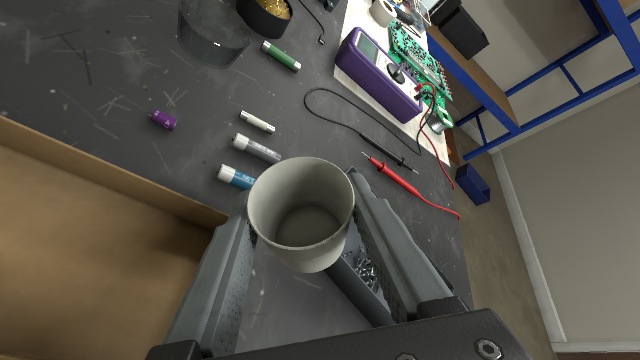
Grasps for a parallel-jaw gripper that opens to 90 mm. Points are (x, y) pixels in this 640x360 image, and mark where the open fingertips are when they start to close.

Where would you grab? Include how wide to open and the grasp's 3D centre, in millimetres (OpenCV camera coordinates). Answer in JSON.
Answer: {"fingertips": [[394, 191], [395, 170]], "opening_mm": 43, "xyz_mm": [110, 1, 413]}

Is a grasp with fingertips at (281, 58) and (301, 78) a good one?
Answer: No

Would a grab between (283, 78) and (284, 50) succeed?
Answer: Yes

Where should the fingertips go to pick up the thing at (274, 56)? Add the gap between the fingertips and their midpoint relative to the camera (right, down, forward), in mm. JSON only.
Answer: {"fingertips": [[248, 42], [306, 78]], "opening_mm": 88, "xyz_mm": [-54, -156, 369]}

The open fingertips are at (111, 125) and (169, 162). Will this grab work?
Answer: No

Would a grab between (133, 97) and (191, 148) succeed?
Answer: Yes

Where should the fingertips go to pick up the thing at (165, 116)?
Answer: [[153, 135], [172, 111]]

